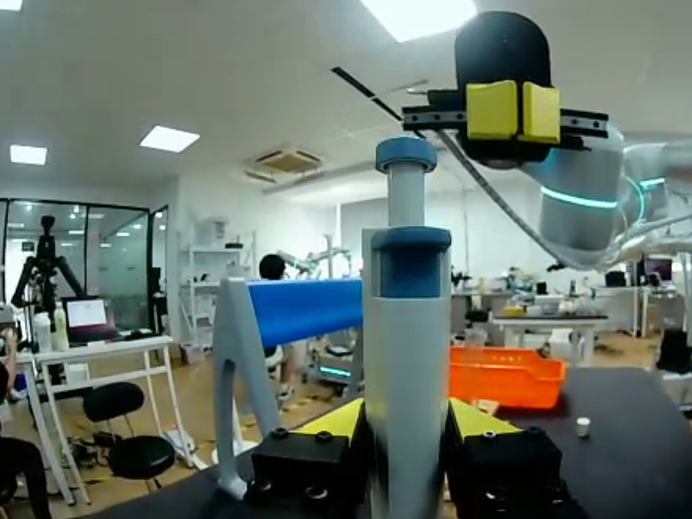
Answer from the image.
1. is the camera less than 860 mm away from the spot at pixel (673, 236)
nope
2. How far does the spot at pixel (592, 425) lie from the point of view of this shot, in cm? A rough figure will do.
40 cm
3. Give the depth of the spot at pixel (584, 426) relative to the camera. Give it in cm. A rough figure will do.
38 cm
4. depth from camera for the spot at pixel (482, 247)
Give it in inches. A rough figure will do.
205 in
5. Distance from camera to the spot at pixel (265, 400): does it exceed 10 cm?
yep
